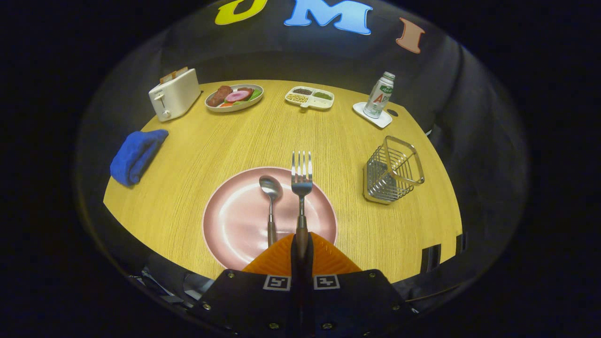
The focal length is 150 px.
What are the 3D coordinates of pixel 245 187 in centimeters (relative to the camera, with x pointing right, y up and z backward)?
(-9.9, -3.1, -23.7)

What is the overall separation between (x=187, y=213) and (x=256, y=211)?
0.433 ft

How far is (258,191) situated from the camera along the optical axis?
0.784ft

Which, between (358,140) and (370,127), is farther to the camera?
(370,127)

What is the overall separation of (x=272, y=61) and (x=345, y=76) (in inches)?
13.65

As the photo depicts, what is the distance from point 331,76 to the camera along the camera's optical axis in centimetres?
55.3

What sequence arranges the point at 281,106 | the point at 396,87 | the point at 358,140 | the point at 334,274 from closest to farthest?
the point at 334,274 < the point at 358,140 < the point at 281,106 < the point at 396,87

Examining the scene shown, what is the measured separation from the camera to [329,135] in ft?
1.21

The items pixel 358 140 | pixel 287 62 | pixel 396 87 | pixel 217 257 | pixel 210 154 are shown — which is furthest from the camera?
pixel 396 87

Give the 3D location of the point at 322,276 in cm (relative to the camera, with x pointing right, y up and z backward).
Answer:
(1.0, -6.8, -6.4)

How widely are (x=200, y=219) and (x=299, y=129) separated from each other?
31.4 cm

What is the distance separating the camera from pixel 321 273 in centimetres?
7.2

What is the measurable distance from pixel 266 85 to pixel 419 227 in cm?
74.8

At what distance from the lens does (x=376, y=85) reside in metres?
0.38

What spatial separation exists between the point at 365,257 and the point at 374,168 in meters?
0.19

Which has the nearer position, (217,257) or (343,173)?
(217,257)

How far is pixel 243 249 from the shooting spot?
17.9 centimetres

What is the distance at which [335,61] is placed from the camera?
1.571 feet

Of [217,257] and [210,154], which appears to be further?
[210,154]

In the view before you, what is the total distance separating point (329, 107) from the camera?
1.409 feet

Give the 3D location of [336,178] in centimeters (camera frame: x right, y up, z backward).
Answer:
(6.3, -1.6, -29.2)

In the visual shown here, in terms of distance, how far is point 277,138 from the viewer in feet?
1.09

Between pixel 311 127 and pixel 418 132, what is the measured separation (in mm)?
496
